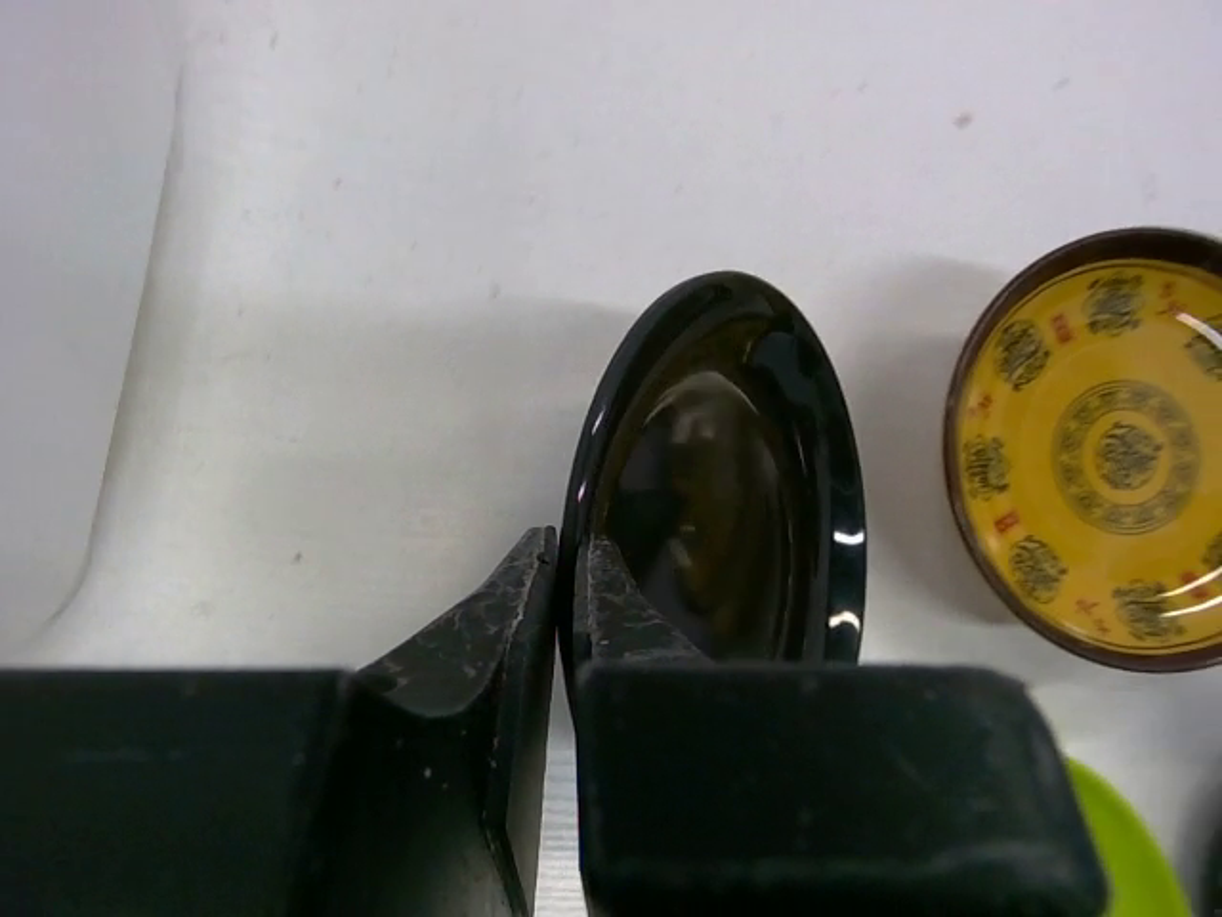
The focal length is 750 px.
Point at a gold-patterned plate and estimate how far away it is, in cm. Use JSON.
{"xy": [1083, 405], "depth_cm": 26.1}
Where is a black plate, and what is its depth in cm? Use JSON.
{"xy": [715, 467], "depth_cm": 18.8}
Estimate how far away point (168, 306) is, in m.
0.246
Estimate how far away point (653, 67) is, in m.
0.316
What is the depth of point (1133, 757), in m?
0.295
